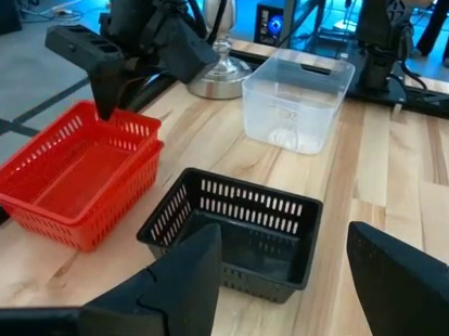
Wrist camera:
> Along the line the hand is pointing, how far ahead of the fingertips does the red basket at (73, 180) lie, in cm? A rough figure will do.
30 cm
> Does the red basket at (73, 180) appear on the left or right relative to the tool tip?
left
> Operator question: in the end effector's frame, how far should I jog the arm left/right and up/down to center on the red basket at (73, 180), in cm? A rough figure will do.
left: 23 cm, down: 9 cm
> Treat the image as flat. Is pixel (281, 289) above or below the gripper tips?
below
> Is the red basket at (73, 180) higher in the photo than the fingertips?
yes
